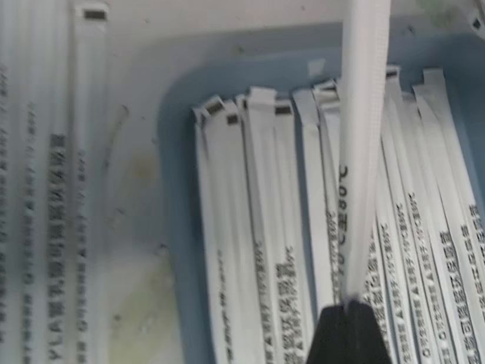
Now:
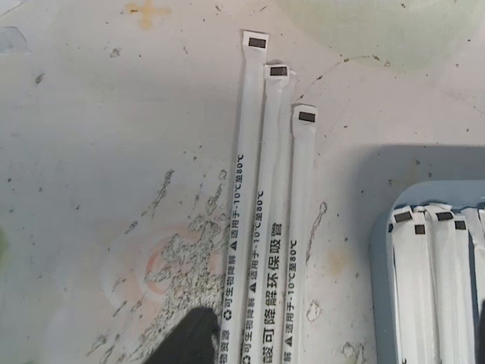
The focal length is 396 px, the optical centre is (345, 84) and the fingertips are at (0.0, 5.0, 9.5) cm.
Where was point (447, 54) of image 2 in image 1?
out of view
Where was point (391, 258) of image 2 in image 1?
[201, 152]
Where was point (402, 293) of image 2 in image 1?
[213, 185]
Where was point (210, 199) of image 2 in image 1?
out of view
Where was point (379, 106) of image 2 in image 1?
out of view
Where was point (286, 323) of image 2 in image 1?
[79, 234]
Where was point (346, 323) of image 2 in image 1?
[158, 224]
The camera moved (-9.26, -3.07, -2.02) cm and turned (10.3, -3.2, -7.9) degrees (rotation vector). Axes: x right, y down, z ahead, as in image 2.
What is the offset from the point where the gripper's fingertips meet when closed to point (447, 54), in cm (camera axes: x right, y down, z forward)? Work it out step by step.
Match in image 1: out of view, so can't triangulate
Estimated depth ≈ 28.5 cm
Right of the camera ≈ 7.3 cm
Down from the camera ≈ -2.0 cm
From the fingertips = (right, down, depth) - fingertips = (7.3, -2.0, 28.5) - (0.0, 5.0, 9.5) = (7.3, -7.0, 19.0) cm
Would closing now pinch that exact spot? no
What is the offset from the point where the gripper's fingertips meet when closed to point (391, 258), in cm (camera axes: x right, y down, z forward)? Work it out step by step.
Match in image 1: (201, 152)
Lens distortion: small
Without the rotation = (201, 152) rotated by (-10.3, 3.2, 7.9) degrees = (207, 206)
Disparity in x = 207 - 391 = -184 px
Pixels from centre = 207 - 345 = -138 px
Depth = (focal length × move right - pixels from centre × move ahead) / disparity = (396 × (-9.26) - (-138) × (-2.02)) / (-184) = (-3666.96 - 278.76) / (-184) = -3945.72 / (-184) = 21.4 cm
Right of the camera ≈ 2.5 cm
Down from the camera ≈ 8.8 cm
From the fingertips = (right, down, depth) - fingertips = (2.5, 8.8, 21.4) - (0.0, 5.0, 9.5) = (2.5, 3.8, 11.9) cm
Would closing now pinch that exact spot? no
